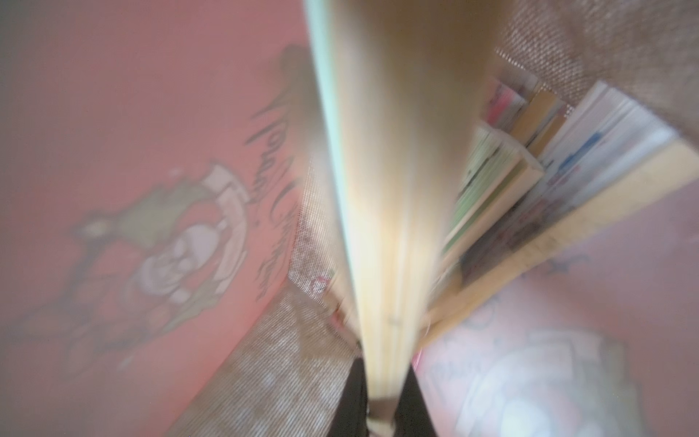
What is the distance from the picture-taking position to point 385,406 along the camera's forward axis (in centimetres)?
7.0

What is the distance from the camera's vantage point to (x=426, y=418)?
6.1 cm

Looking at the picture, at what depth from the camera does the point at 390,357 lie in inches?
2.80

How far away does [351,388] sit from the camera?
0.073 m

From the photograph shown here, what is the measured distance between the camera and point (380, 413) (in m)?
0.071

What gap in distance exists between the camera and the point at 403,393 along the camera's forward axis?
2.73 inches

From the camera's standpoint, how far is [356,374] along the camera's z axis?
79mm

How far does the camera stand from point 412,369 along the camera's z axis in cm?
7.8
